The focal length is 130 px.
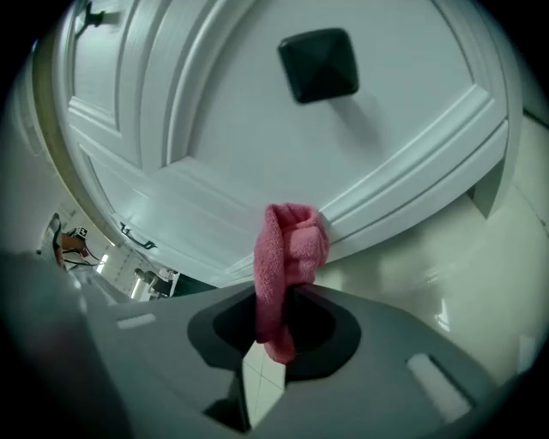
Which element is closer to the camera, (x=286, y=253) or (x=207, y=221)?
(x=286, y=253)

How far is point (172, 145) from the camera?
0.074 m

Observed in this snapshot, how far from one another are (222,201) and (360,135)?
121 mm

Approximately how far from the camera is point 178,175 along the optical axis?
99 millimetres

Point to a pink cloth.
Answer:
(287, 249)

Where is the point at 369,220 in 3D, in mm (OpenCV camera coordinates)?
(80, 3, 96)

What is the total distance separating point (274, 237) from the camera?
0.103m

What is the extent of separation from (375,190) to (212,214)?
15.5 cm

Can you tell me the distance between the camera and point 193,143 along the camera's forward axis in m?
0.077

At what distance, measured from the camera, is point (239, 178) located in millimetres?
98

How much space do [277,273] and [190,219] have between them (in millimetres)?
131

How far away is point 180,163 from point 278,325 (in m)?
0.153

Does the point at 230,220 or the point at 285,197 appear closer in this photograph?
the point at 285,197

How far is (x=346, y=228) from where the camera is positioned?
0.354 feet

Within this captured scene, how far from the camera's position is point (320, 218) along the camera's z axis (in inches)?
4.43

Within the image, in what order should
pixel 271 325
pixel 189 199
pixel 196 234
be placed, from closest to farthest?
pixel 271 325
pixel 189 199
pixel 196 234

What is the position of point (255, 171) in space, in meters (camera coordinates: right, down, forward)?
(-0.015, -0.033, 0.092)

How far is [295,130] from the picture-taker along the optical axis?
6.7 cm
